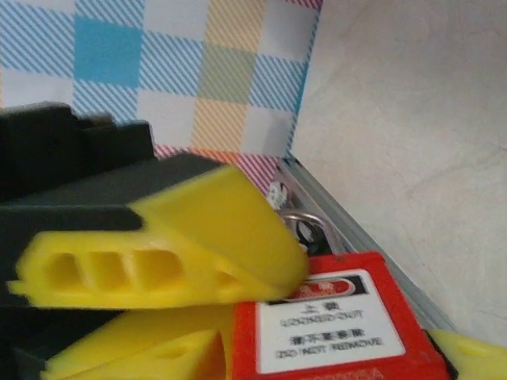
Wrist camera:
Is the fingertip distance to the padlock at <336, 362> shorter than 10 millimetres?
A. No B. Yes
A
